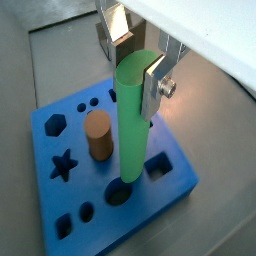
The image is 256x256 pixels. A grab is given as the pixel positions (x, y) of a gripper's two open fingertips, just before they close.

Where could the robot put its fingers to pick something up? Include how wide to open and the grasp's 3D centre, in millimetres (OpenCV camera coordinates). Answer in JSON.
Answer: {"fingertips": [[81, 144], [118, 132]], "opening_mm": 62, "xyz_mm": [-41, 11, 256]}

